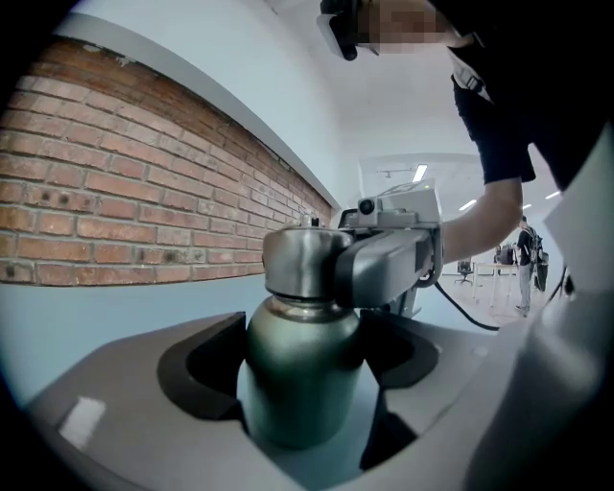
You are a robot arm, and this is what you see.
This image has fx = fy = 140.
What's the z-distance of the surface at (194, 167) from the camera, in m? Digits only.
0.385
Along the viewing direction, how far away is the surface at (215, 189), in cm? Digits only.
46.7
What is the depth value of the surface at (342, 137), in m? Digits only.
1.676
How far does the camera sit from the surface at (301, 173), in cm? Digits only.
88.9
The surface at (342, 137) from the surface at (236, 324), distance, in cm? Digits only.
227.9
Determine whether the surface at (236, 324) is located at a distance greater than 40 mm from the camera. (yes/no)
yes
